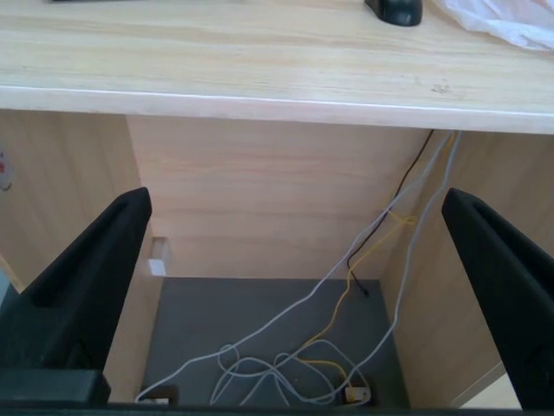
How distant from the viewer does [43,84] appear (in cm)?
27.4

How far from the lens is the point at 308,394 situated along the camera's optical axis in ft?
3.31

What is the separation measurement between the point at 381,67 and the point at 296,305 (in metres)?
0.94

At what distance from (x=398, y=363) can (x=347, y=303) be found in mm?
220

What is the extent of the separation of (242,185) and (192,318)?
0.45 metres

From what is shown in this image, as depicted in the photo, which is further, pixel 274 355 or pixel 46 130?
pixel 274 355

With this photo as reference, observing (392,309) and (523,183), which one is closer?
(523,183)

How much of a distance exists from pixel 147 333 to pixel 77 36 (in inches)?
34.57

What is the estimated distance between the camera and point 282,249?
1126 millimetres

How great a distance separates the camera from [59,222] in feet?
1.74

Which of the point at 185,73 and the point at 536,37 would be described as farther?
the point at 536,37

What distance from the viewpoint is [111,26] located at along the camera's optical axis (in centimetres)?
34.5

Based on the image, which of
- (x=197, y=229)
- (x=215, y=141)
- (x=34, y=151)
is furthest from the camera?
(x=197, y=229)

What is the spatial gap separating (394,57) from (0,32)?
34.7cm

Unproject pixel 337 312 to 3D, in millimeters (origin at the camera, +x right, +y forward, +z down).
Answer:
(184, 1158, 324)

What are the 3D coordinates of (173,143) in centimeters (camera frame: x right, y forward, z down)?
(-23.0, 83.8, -14.0)

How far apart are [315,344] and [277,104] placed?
0.94m

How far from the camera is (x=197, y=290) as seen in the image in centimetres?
116.1

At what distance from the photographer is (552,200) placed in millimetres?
593

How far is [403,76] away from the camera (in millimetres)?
318

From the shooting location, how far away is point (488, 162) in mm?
733

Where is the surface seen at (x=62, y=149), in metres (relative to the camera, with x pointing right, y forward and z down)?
(-0.308, 0.536, -0.083)

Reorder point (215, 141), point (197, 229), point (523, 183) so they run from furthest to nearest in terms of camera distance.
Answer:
point (197, 229) > point (215, 141) > point (523, 183)
